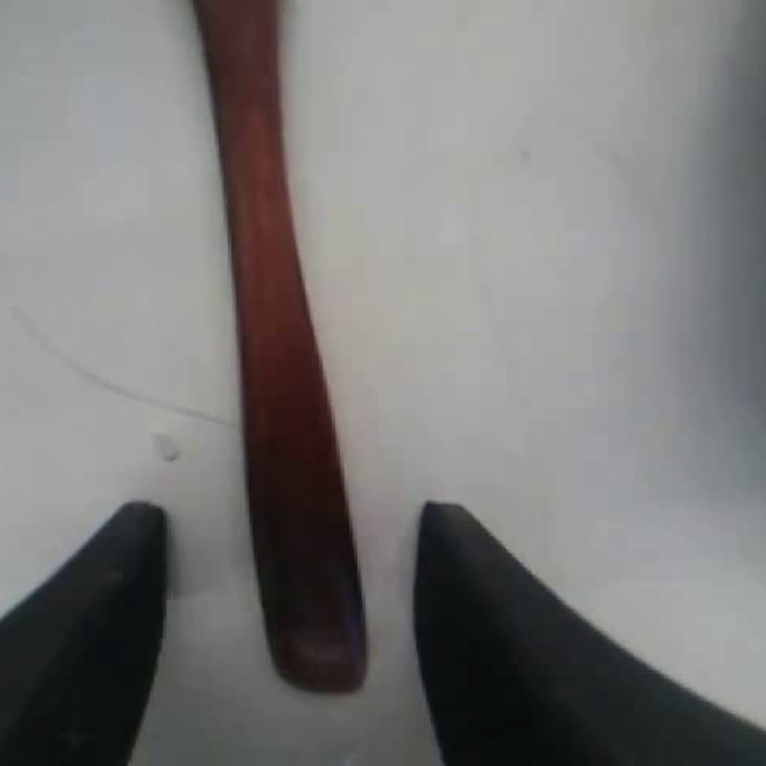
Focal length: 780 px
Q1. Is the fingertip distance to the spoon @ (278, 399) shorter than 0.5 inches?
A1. no

